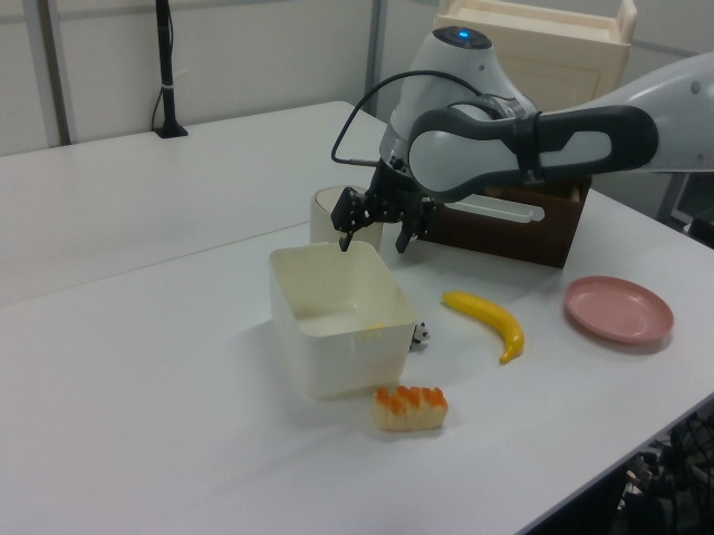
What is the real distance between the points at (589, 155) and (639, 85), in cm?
7.6
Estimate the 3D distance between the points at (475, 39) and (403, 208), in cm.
25.7
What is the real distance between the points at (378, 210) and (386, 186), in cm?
5.1
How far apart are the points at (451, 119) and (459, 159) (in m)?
0.042
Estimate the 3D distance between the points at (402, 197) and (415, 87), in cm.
15.6
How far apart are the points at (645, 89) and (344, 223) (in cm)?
44.0
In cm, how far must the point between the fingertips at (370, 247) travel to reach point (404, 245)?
5.0
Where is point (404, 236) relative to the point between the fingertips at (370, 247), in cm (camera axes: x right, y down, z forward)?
4.9, -1.6, -0.6
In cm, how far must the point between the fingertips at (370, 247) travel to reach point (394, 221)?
6.8
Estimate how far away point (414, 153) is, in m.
0.722
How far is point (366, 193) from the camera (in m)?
0.930
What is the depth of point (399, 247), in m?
1.016
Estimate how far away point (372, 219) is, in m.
0.938
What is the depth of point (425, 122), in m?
0.716
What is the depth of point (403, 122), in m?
0.827
